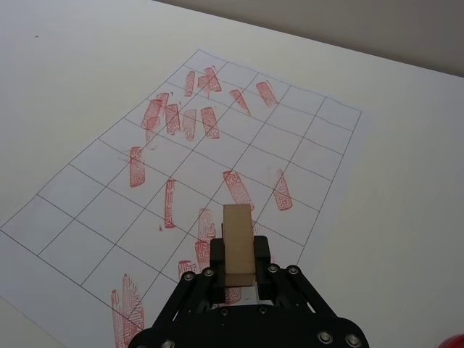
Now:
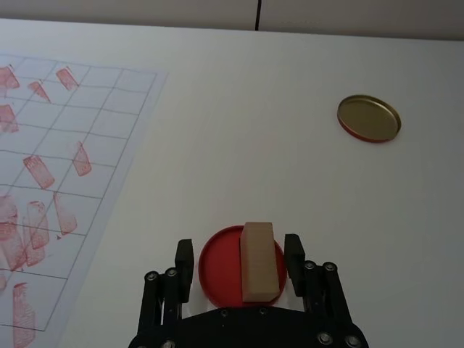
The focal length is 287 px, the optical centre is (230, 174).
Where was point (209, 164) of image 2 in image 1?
[426, 240]
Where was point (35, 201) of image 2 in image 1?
hidden
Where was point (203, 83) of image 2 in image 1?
[415, 135]
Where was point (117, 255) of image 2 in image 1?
hidden
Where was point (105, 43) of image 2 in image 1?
[306, 64]
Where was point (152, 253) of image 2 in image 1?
hidden
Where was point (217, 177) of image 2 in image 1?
[437, 260]
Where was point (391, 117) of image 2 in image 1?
out of view
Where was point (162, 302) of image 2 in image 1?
on the gripper
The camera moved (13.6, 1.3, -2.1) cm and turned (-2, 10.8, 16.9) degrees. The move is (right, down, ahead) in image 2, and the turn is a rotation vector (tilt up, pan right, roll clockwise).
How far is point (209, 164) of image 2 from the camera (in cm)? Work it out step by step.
In image 1: (426, 240)
Lens distortion: small
Without the rotation = (426, 240) rotated by (2, -10.8, -16.9) degrees = (363, 178)
Shift in x = 363 - 209 = 154 px
Pixels from centre = 363 - 230 = 133 px
Depth = (focal length * move right - pixels from centre * move ahead) / shift = (287 * 13.6 - 133 * (-2.1)) / 154 = (3903.2 - (-279.3)) / 154 = 4182.5 / 154 = 27.2 cm
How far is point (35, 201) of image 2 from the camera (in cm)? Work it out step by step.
In image 1: hidden, so can't triangulate
Depth by eye ~ 23.8 cm
